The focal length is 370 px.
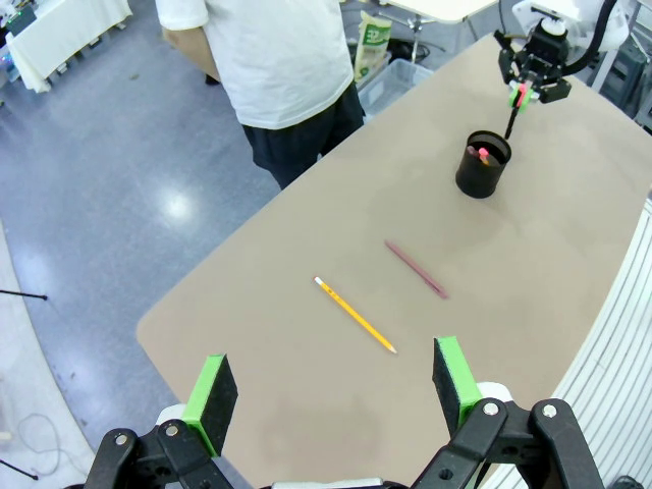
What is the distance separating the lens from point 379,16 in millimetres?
2404

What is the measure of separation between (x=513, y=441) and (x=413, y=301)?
0.511m

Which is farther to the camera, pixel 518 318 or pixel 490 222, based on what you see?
pixel 490 222

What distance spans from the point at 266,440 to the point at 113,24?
3943mm

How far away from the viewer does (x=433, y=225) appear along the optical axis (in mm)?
641

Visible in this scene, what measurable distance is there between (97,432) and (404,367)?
1634mm

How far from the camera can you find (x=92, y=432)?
137.6 centimetres

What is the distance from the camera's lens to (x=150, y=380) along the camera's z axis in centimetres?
148.1

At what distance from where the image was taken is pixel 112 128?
7.264ft

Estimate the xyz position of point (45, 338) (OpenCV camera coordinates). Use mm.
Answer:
(-1590, 486, 1600)

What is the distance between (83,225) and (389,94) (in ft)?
6.526

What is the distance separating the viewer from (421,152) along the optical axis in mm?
711

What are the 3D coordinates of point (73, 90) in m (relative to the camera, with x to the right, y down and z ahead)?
(-2.312, -1.468, 2.554)

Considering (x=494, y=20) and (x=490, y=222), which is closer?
(x=490, y=222)

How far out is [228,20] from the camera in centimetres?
63.6

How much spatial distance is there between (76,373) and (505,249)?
1.941 metres

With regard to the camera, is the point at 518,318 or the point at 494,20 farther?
the point at 494,20

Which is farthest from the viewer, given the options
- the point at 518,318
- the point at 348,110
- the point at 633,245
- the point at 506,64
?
the point at 348,110

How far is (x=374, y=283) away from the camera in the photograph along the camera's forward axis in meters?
0.605

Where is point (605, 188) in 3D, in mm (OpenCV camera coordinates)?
(605, -138, 641)

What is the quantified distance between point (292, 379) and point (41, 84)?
3.790m

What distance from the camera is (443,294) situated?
584 mm

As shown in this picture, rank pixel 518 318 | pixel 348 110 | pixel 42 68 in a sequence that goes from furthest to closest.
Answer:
pixel 42 68, pixel 348 110, pixel 518 318
